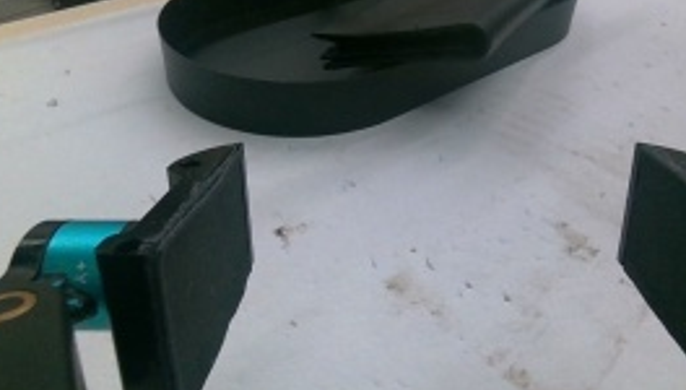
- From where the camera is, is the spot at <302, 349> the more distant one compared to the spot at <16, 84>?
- no
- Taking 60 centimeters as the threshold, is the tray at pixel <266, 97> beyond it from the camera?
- no
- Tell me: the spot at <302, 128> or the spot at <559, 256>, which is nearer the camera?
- the spot at <559, 256>
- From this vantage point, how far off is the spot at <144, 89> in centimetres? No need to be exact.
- 31 centimeters
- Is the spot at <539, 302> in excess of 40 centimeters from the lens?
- no
